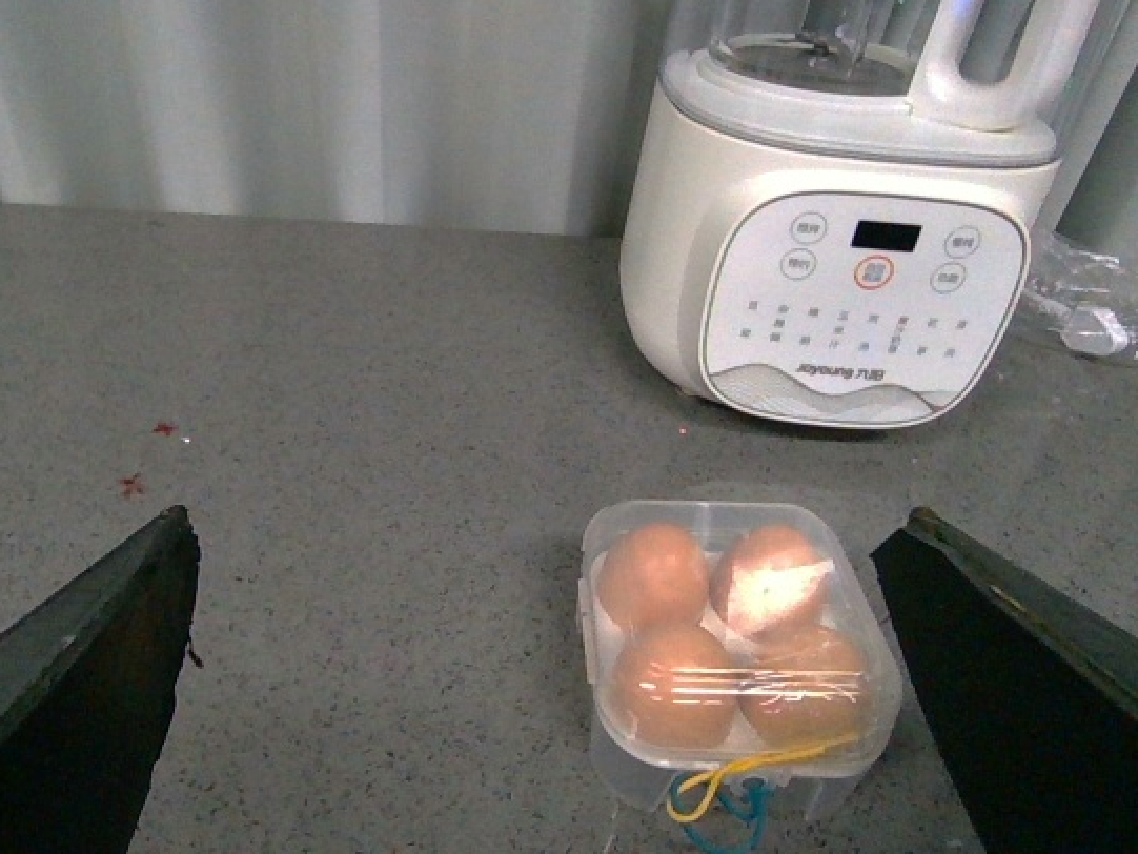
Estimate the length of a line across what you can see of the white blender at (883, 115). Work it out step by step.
Physical span ≈ 20.2 cm
Edge pixels: (664, 63), (1057, 157)
Span in pixels = sqrt((1057 - 664)^2 + (157 - 63)^2) = 404 px
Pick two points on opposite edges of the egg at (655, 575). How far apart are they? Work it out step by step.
Physical span ≈ 4.4 cm
Edge pixels: (595, 585), (707, 567)
Span in pixels = sqrt((707 - 595)^2 + (585 - 567)^2) = 113 px
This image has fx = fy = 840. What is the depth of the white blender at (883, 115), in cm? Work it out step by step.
Distance from the camera = focal length * physical span / span in pixels = 840 * 20.2 / 404 = 42.0 cm
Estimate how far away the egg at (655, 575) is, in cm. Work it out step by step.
Distance from the camera = focal length * physical span / span in pixels = 840 * 4.4 / 113 = 32.7 cm
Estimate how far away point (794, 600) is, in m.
0.317
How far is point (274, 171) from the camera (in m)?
0.699
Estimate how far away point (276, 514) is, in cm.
41.0
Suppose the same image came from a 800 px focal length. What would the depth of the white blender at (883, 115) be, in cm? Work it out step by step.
Distance from the camera = focal length * physical span / span in pixels = 800 * 20.2 / 404 = 40.0 cm
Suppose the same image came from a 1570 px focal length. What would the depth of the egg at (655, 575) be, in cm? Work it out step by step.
Distance from the camera = focal length * physical span / span in pixels = 1570 * 4.4 / 113 = 61.1 cm
